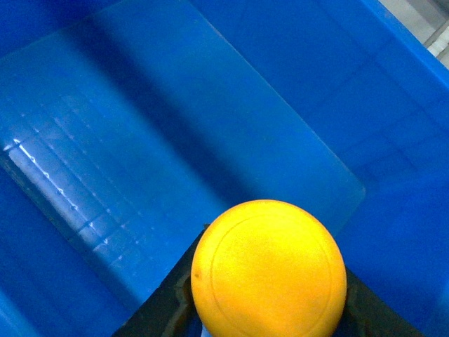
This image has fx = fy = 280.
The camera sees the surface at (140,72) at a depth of 33.0 centimeters.
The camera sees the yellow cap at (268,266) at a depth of 6.7 centimeters.
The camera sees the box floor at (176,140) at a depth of 32.0 centimeters.
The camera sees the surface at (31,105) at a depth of 29.1 centimeters.
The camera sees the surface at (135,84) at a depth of 32.5 centimeters.
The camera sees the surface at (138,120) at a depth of 31.5 centimeters.
